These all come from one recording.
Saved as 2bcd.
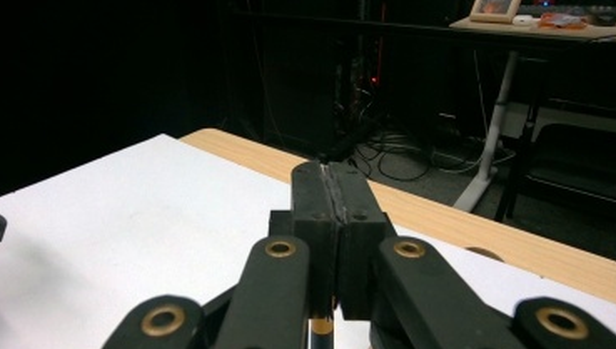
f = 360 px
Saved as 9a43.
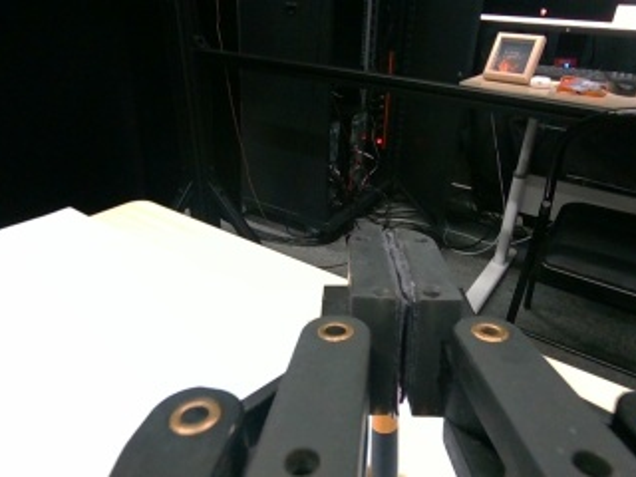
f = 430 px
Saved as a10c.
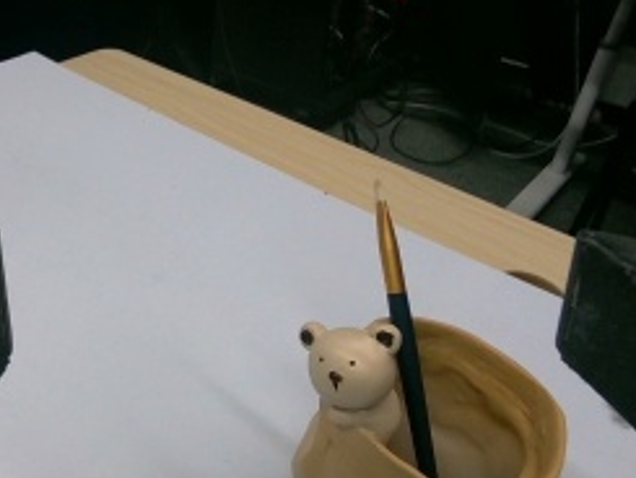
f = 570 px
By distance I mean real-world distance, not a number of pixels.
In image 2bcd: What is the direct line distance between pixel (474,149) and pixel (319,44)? Around 1.03 m
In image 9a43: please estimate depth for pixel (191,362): Around 0.36 m
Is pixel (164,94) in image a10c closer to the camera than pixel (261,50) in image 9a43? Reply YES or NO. YES
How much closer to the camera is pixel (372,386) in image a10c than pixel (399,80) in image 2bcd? 1.84 m
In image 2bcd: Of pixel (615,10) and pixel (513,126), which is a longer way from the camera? Pixel (513,126)
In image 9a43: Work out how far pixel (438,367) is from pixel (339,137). Around 1.78 m
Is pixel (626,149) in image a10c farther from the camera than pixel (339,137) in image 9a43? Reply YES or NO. NO
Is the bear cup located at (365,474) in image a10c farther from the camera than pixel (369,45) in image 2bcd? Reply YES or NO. NO
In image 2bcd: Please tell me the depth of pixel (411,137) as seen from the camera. Around 2.11 m
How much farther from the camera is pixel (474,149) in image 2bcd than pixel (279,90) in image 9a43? 0.44 m
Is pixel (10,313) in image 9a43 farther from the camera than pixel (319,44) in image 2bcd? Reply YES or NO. NO
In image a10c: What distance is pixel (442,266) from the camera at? Around 0.37 m
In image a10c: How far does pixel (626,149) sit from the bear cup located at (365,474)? Around 1.00 m
